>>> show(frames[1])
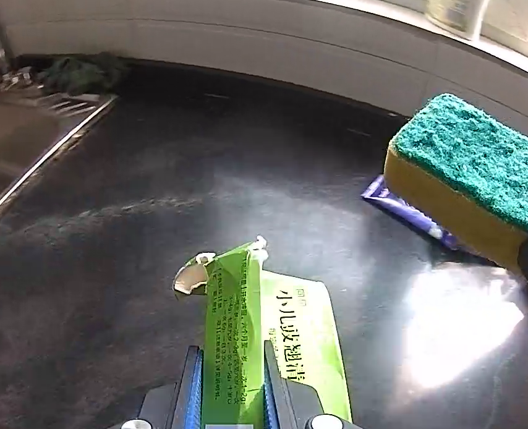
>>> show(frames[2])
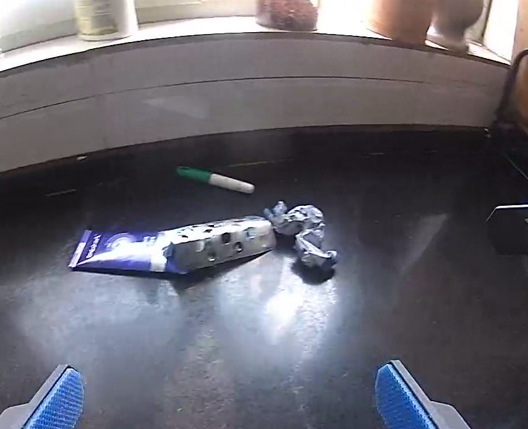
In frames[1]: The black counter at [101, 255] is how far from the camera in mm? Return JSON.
{"value_mm": 346}

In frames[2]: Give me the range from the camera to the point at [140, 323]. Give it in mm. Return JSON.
{"value_mm": 306}

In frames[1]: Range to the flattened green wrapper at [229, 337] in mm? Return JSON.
{"value_mm": 104}

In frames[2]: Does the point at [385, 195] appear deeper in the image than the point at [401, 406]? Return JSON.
{"value": true}

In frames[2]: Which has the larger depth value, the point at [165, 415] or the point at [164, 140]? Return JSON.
{"value": "point at [164, 140]"}

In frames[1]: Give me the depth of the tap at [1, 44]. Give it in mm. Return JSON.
{"value_mm": 599}

